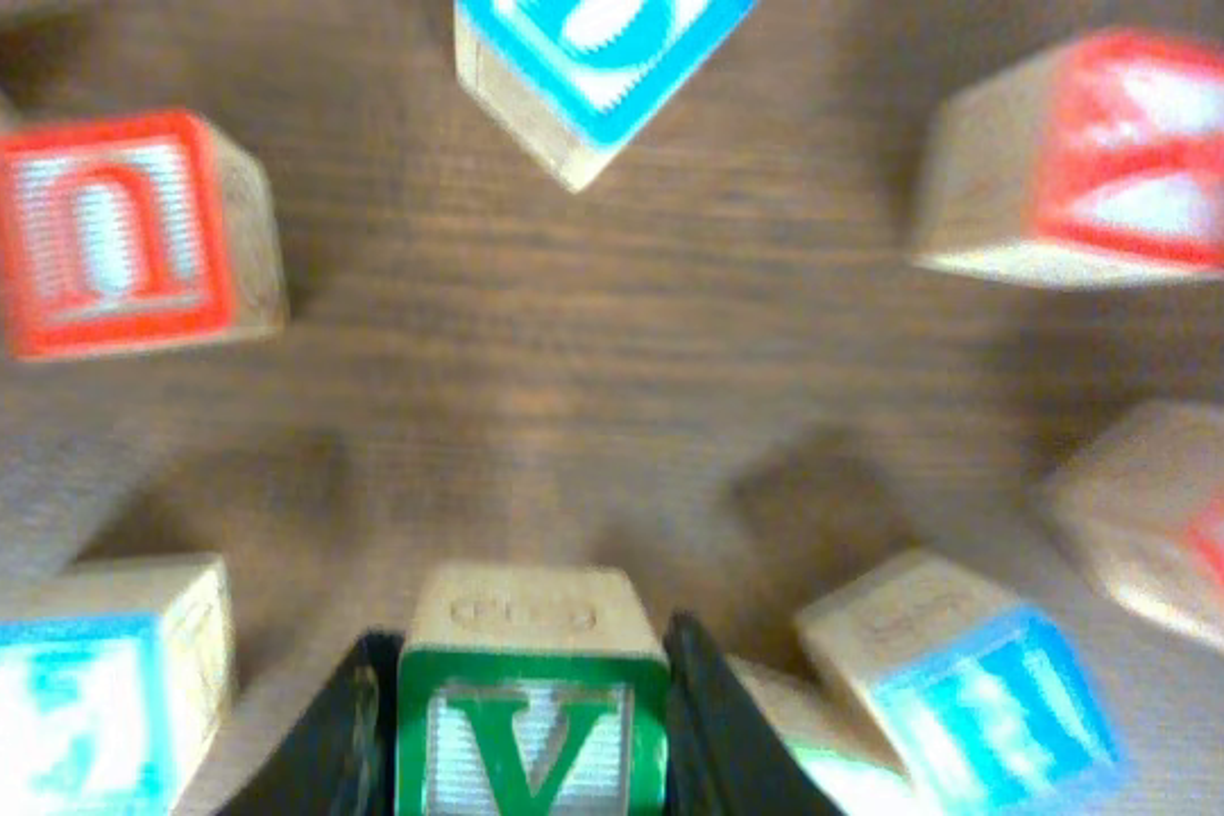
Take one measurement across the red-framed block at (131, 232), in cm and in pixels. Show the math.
Actual size: about 3.1 cm
Endpoints: (116, 122), (148, 351)
Apparent size = sqrt((148 - 116)^2 + (351 - 122)^2) = 231 px
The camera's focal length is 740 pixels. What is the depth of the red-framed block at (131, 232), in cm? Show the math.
Distance = focal length * actual size / apparent size = 740 * 3.1 / 231 = 9.9 cm
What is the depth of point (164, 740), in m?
0.11
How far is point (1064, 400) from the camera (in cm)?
14.3
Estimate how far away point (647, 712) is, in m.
0.08
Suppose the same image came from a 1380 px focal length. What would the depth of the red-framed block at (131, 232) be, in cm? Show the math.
Distance = focal length * actual size / apparent size = 1380 * 3.1 / 231 = 18.5 cm
